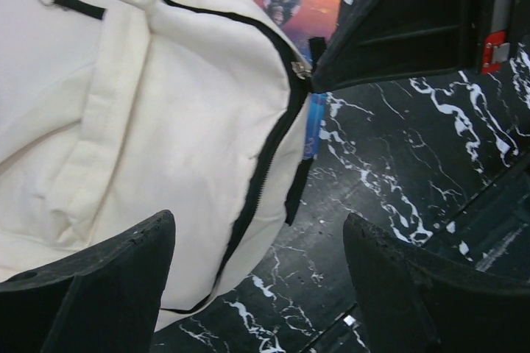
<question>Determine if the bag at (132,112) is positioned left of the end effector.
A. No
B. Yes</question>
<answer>B</answer>
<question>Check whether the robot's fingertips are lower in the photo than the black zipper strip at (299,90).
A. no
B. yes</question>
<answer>B</answer>
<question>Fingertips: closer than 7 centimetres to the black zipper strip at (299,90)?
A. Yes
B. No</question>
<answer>B</answer>
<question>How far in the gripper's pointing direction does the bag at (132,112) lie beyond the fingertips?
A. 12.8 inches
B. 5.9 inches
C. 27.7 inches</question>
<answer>B</answer>
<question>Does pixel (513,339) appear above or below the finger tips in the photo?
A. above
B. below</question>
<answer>B</answer>
